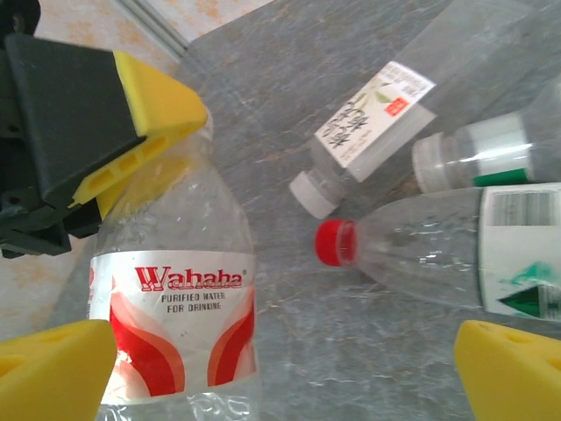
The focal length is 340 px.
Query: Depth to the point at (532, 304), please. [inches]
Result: 5.8 inches
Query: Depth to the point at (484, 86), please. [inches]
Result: 9.0 inches
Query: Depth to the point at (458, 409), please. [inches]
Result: 7.2 inches
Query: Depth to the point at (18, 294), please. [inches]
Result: 23.3 inches
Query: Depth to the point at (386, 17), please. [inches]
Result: 14.4 inches
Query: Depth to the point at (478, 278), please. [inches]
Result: 6.2 inches
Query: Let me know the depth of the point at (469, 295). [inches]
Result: 6.5 inches
